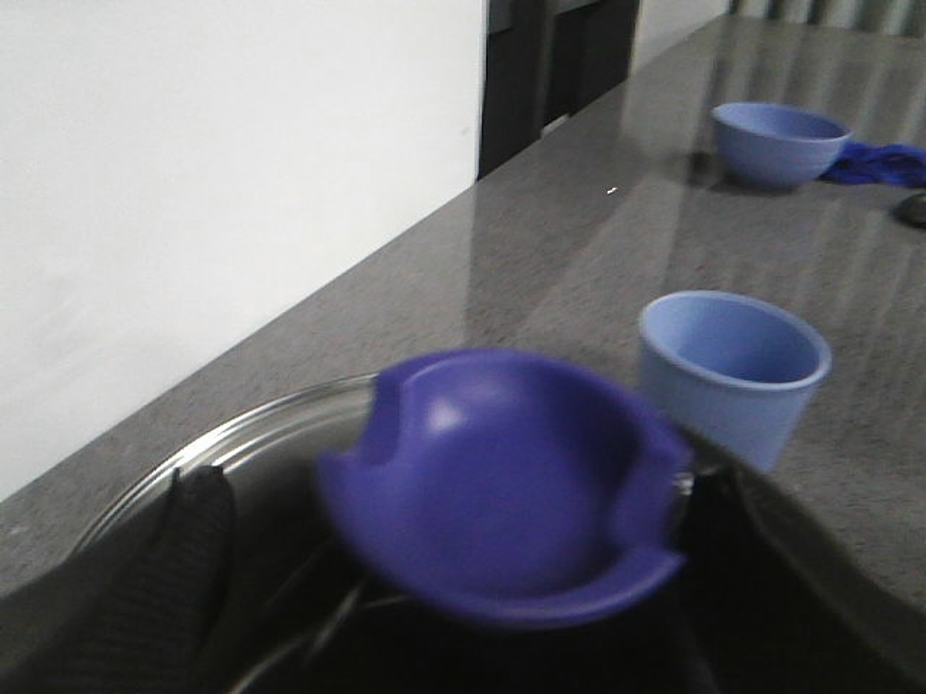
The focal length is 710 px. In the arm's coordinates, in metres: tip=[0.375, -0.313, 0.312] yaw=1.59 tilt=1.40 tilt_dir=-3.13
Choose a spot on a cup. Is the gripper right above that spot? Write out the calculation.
Cup: pixel (731, 362)
Spot straight below the gripper: (461, 520)
Offset right in the picture: about 0.141 m
Offset up in the picture: about 0.211 m
Picture right, in the arm's axes = (cos(yaw), sin(yaw)) = (cos(1.59), sin(1.59)) = (-0.019, 1.000)
Picture up, in the arm's axes = (-sin(yaw), cos(yaw)) = (-1.000, -0.019)
Move = offset right * picture right + offset up * picture up = 0.141 * (-0.019, 1.000) + 0.211 * (-1.000, -0.019) = (-0.214, 0.137) m
New position = tip + move = (0.375, -0.313) + (-0.214, 0.137) = (0.161, -0.176) m
Distance to move = sqrt((-0.214)^2 + 0.137^2) = 0.254 m
Lined up (within 0.02 m)? 0.254 >= 0.02, so no
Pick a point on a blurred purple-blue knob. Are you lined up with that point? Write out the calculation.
Blurred purple-blue knob: pixel (505, 477)
Spot straight below the gripper: (461, 520)
Offset right in the picture: about 0.007 m
Offset up in the picture: about 0.005 m
Picture right, in the arm's axes = (cos(yaw), sin(yaw)) = (cos(1.59), sin(1.59)) = (-0.019, 1.000)
Picture up, in the arm's axes = (-sin(yaw), cos(yaw)) = (-1.000, -0.019)
Move = offset right * picture right + offset up * picture up = 0.007 * (-0.019, 1.000) + 0.005 * (-1.000, -0.019) = (-0.005, 0.007) m
New position = tip + move = (0.375, -0.313) + (-0.005, 0.007) = (0.370, -0.306) m
Distance to move = sqrt((-0.005)^2 + 0.007^2) = 0.009 m
Lined up (within 0.02 m)? 0.009 < 0.02, so yes
